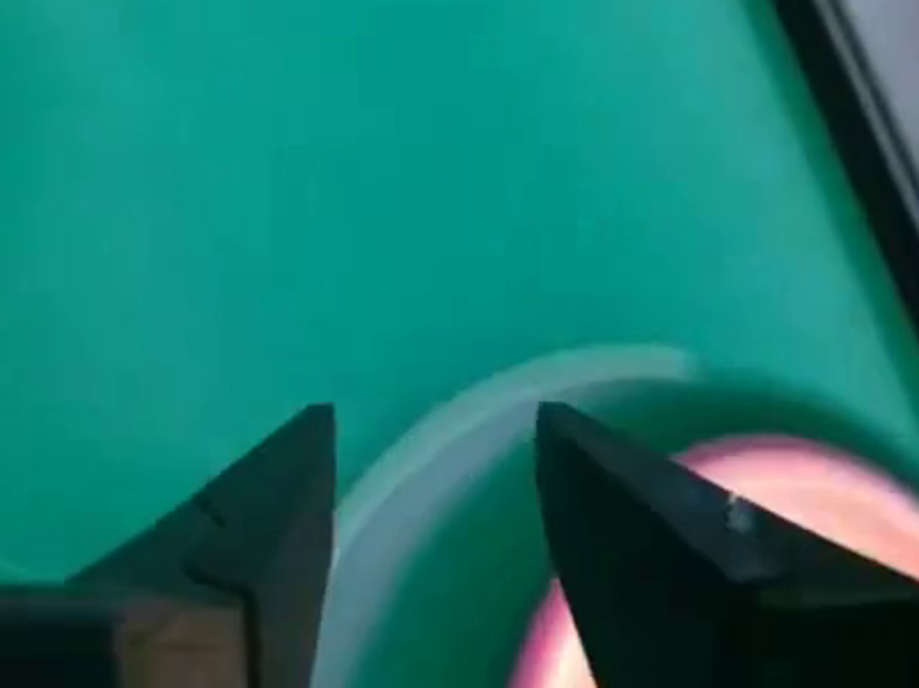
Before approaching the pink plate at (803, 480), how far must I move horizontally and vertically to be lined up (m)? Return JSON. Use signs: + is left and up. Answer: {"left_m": -0.121, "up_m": -0.071}
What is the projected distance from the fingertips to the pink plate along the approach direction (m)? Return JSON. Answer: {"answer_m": 0.092}
